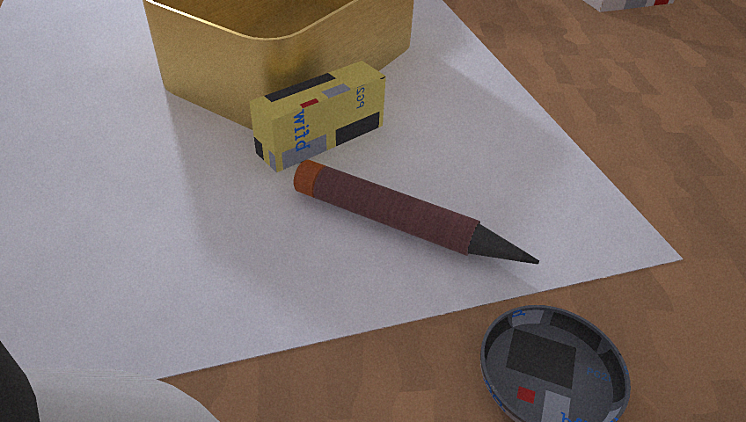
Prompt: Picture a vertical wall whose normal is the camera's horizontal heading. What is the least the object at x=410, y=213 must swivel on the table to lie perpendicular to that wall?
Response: 66 deg.

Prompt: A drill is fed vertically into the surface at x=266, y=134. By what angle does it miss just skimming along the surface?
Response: 0 deg.

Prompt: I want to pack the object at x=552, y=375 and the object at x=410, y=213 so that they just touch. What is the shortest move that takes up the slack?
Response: 2.3 centimeters.

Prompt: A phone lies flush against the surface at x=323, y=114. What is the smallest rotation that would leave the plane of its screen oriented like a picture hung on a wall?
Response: 0 deg.

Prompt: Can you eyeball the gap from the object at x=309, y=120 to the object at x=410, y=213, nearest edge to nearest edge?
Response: 1.4 centimeters.

